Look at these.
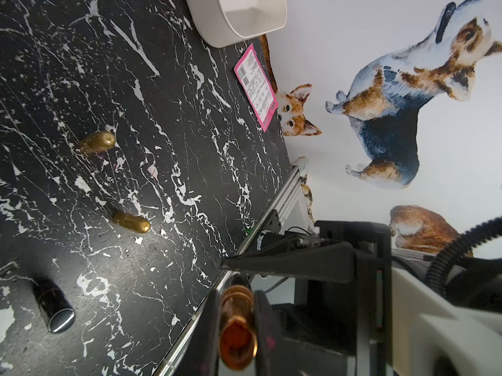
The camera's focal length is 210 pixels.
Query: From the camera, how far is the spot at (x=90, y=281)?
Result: about 26 cm
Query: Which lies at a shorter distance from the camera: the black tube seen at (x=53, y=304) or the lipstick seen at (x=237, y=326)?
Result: the lipstick
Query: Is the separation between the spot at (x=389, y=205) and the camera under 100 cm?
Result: yep
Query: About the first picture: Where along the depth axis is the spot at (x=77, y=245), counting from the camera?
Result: about 24 cm
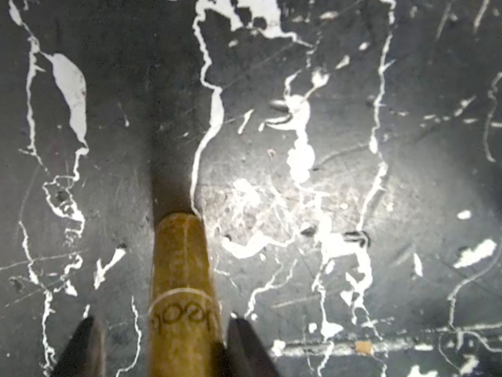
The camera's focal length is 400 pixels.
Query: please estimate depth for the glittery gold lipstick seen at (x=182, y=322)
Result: about 10 cm
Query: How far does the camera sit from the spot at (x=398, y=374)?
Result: about 19 cm
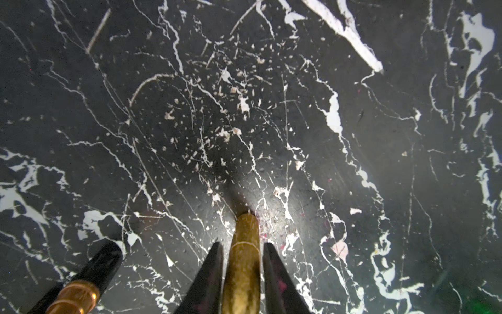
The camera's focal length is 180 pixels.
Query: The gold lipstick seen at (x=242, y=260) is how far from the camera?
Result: about 9 cm
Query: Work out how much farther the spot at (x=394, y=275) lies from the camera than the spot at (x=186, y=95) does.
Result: about 5 cm
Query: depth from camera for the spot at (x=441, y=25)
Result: about 13 cm
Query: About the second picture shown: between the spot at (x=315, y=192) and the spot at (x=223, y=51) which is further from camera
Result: the spot at (x=315, y=192)
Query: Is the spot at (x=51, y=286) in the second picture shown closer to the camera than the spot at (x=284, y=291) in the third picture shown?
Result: nope
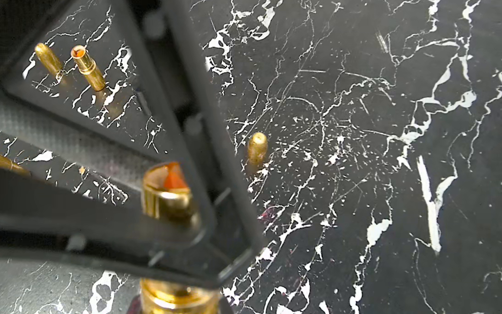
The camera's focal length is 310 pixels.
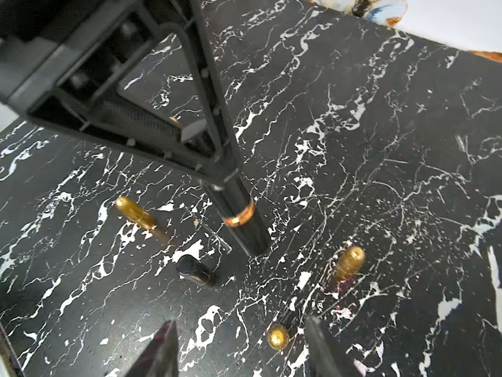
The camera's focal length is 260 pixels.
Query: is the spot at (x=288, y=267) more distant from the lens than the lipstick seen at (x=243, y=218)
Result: yep
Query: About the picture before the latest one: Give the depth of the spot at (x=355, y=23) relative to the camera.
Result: about 39 cm
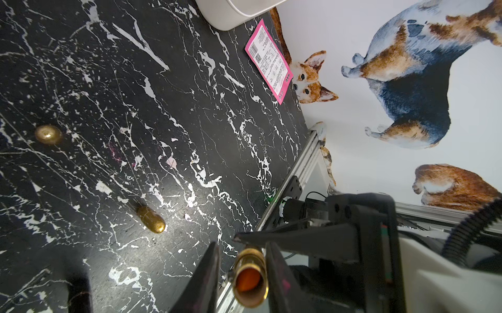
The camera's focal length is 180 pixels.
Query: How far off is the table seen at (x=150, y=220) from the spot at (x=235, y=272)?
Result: about 16 cm
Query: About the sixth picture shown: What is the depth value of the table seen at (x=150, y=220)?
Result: about 22 cm
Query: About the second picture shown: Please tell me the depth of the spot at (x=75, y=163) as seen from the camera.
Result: about 12 cm
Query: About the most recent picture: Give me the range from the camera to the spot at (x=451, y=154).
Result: about 45 cm
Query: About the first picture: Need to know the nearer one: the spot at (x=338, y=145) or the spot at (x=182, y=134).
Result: the spot at (x=182, y=134)
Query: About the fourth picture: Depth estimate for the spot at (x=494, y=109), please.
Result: about 36 cm
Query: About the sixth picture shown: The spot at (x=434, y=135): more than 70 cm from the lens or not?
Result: nope
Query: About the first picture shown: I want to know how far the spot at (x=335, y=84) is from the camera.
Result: about 55 cm
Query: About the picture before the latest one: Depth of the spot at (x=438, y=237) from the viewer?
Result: about 30 cm
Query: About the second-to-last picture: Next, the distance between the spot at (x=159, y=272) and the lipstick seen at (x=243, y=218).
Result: about 24 cm
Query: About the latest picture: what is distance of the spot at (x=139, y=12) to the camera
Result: about 25 cm
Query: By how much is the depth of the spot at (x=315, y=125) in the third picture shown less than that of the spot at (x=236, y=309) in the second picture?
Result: 3 cm
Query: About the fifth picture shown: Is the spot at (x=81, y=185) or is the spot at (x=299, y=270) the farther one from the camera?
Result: the spot at (x=81, y=185)
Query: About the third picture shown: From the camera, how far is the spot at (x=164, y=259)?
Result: about 14 cm
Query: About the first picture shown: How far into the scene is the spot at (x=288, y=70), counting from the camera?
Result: about 59 cm
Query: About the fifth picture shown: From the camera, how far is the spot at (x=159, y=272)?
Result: about 33 cm
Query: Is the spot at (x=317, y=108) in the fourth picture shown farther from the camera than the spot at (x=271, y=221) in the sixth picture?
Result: nope
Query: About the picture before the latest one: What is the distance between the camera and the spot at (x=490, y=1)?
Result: about 38 cm
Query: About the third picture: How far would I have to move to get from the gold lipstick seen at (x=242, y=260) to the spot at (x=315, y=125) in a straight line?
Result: about 10 cm
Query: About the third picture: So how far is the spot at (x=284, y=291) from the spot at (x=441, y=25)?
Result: about 20 cm
